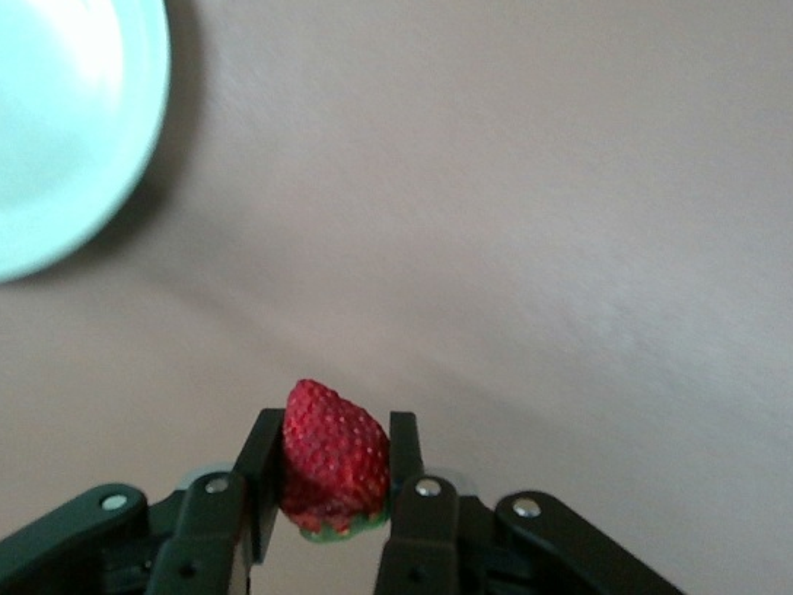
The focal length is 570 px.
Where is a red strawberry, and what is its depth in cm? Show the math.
Location: (336, 448)
Endpoints: (332, 539), (338, 395)
Size in pixels = √((338 − 332)² + (539 − 395)²) = 144 px
True size ≈ 3.4 cm
Distance = focal length × true size / size in pixels = 570 × 3.4 / 144 = 13.5 cm
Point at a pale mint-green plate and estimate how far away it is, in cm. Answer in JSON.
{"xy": [35, 40], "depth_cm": 25.0}
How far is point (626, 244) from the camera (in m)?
0.262
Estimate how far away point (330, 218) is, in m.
0.262
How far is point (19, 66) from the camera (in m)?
0.251
